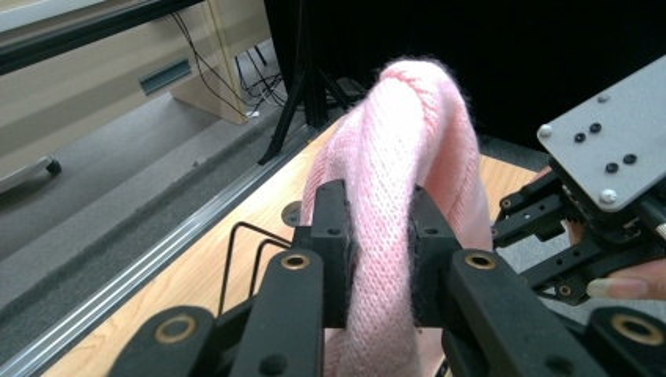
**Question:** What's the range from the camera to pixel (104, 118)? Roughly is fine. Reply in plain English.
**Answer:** The depth of pixel (104, 118) is 1.2 m.

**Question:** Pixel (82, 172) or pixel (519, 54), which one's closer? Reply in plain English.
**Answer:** Of the two, pixel (519, 54) and pixel (82, 172), the one nearest the camera is pixel (519, 54).

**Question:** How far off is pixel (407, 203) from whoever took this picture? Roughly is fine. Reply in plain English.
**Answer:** The camera is separated from pixel (407, 203) by 0.1 m.

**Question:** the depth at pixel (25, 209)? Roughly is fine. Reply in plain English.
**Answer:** In this image, the depth of pixel (25, 209) is roughly 1.3 m.

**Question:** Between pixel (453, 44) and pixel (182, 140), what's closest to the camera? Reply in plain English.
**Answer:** Looking at pixel (453, 44) and pixel (182, 140), the camera sits closer to pixel (453, 44).

